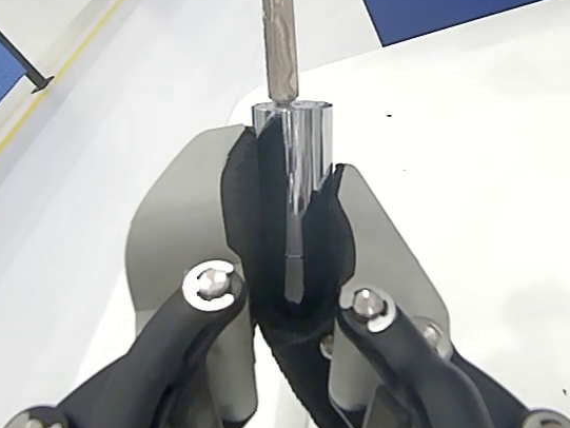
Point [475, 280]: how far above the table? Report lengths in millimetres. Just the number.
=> 0
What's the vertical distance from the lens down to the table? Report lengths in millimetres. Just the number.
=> 328
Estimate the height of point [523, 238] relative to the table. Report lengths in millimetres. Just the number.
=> 0
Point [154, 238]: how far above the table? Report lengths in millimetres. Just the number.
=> 273
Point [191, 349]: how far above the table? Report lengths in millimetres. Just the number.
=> 269
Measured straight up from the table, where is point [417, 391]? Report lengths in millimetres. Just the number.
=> 253
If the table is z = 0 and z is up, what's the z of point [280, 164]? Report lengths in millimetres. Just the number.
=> 259
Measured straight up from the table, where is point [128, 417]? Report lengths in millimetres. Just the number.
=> 274
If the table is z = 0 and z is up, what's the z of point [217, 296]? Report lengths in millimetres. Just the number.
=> 268
